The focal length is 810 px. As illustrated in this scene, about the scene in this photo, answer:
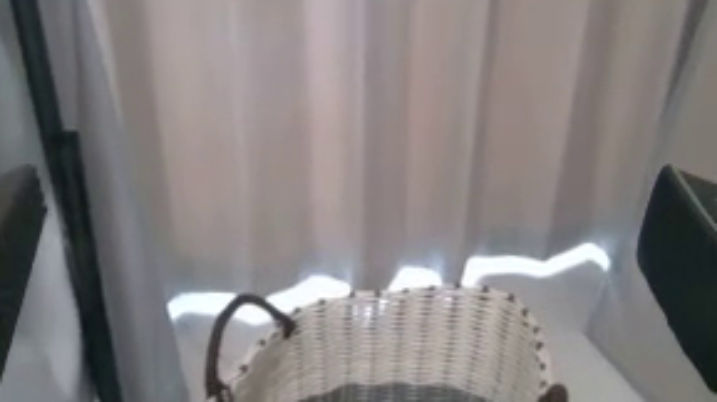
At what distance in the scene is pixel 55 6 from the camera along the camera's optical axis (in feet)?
2.007

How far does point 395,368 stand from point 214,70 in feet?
2.076

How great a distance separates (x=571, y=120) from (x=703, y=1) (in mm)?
312

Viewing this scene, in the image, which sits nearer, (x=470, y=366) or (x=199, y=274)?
(x=470, y=366)

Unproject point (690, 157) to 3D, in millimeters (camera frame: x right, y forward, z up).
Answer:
(549, 1384, 72)

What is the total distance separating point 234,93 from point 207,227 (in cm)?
28.8

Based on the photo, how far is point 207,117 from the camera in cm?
140.8

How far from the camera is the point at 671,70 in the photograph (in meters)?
1.611

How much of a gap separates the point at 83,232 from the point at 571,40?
1.100m

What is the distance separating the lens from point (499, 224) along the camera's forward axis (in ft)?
5.654

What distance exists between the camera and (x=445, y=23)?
4.635 feet

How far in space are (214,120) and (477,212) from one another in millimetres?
592

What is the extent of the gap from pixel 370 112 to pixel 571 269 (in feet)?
1.956

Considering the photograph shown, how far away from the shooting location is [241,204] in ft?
5.032

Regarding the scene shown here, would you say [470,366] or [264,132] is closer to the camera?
[470,366]

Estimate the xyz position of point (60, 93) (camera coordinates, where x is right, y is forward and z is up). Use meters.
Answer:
(-0.245, 0.639, 0.089)

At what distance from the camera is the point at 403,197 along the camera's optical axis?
1.605 metres

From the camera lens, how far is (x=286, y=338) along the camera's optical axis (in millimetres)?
895

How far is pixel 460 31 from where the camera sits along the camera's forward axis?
4.679 feet

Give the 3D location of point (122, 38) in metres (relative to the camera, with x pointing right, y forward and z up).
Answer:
(-0.383, 1.275, 0.264)
